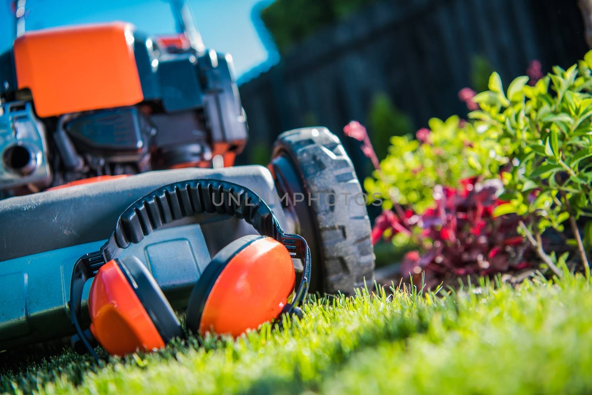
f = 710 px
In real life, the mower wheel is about 6.3 inches long.
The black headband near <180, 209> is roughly 6.8 inches across.
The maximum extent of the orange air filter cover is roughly 5.1 inches.
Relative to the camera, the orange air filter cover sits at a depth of 30.1 inches.
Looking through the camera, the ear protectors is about 20.4 inches away.
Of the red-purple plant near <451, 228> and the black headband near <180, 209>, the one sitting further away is the red-purple plant.
